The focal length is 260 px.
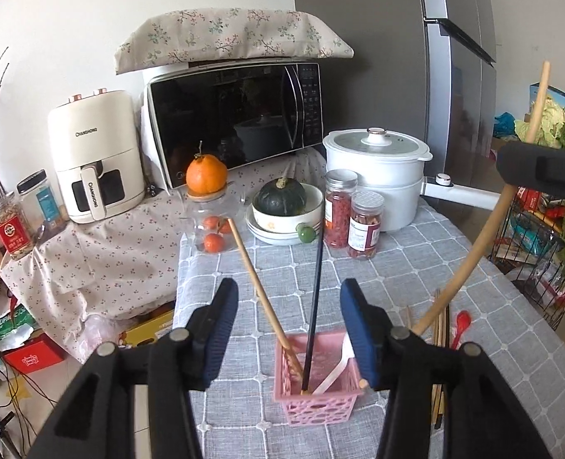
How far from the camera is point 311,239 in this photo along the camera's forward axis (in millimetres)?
452

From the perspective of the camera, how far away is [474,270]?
0.390 m

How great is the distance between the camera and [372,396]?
25.2 cm

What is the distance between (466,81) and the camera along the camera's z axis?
0.533m

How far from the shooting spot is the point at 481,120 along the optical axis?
745 mm

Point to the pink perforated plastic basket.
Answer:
(320, 392)

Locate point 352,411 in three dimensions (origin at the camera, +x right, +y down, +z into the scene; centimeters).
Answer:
(8.2, 21.8, 24.0)

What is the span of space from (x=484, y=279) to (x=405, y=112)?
0.509m

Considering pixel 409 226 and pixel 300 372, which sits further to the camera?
pixel 409 226

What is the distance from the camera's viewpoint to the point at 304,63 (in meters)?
0.570

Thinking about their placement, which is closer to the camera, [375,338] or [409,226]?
[375,338]

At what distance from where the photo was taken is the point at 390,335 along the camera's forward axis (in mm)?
78

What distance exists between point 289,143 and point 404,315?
51.6cm

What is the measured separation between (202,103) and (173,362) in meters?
0.542

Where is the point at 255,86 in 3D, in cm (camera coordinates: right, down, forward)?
(-6.6, -33.7, 53.5)

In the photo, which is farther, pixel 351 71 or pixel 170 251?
pixel 351 71

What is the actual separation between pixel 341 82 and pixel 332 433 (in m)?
0.928

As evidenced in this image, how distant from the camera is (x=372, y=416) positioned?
0.229m
